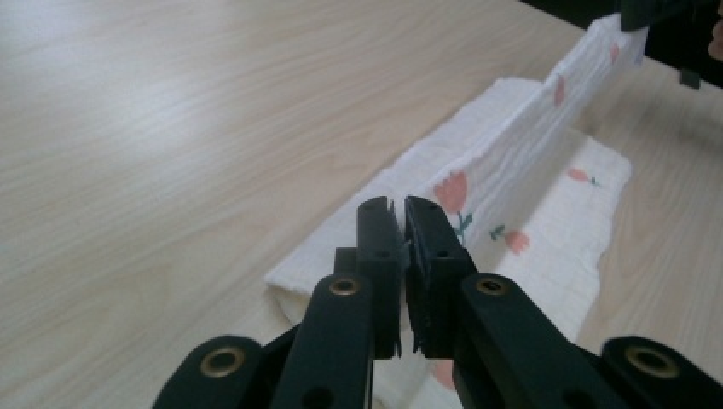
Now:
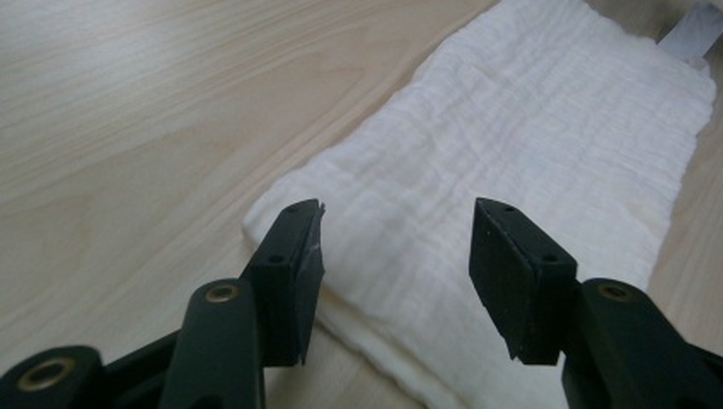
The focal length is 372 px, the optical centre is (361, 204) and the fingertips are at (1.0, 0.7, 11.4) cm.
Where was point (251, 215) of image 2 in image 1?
[280, 277]
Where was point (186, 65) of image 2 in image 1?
[235, 169]
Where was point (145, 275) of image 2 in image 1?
[205, 321]
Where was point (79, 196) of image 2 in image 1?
[162, 265]
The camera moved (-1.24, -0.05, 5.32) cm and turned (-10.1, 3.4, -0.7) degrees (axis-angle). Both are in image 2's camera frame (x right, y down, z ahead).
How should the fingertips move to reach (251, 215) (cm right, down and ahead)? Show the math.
Match in image 1: (280, 277)
Lens distortion: small
With the camera's turn undone = (280, 277) rotated by (10.1, -3.4, 0.7) degrees = (258, 210)
Shift in x = 258 - 251 = 7 px, too small to triangulate
Estimated depth ≈ 13.7 cm
Right of the camera = (x - centre x) · depth / focal length = (251 - 361) · 13.7 / 372 = -4.1 cm
Down from the camera = (y - centre y) · depth / focal length = (215 - 204) · 13.7 / 372 = 0.4 cm
Offset = (right, down, depth) - fingertips = (-4.1, 0.4, 13.7) - (1.0, 0.7, 11.4) = (-5.1, -0.3, 2.3) cm
Between the fingers? no
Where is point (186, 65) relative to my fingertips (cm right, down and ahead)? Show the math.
Match in image 1: (235, 169)
Lens distortion: small
With the camera's turn undone = (235, 169) rotated by (10.1, -3.4, 0.7) degrees = (206, 98)
Shift in y = 98 - 65 = 33 px
Pixels from centre = 98 - 204 = -106 px
Depth = (focal length · move down - pixels from centre · move ahead) / shift = (372 · (-0.05) - (-106) · 5.32) / 33 = (-18.6 - (-563.92)) / 33 = 545.32 / 33 = 16.5 cm
Right of the camera = (x - centre x) · depth / focal length = (186 - 361) · 16.5 / 372 = -7.8 cm
Down from the camera = (y - centre y) · depth / focal length = (65 - 204) · 16.5 / 372 = -6.2 cm
Offset = (right, down, depth) - fingertips = (-7.8, -6.2, 16.5) - (1.0, 0.7, 11.4) = (-8.8, -6.9, 5.1) cm
Between the fingers? no
